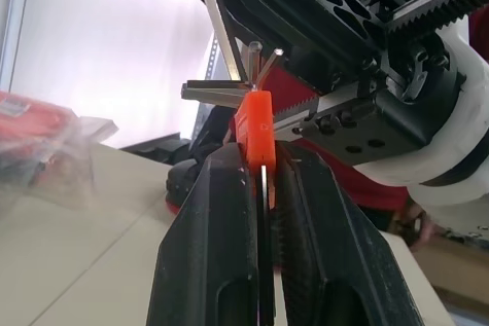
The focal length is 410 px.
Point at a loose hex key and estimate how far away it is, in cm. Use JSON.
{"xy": [211, 8], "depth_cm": 10.8}
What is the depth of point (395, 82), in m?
0.13
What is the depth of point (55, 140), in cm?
50.3
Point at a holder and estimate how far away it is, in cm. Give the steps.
Location: (252, 133)
Endpoints: (253, 89), (257, 172)
Size in pixels = √((257 − 253)² + (172 − 89)²) = 83 px
Physical size ≈ 2.0 cm
Depth = focal length × physical size / size in pixels = 410 × 2.0 / 83 = 9.9 cm
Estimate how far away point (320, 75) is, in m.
0.14
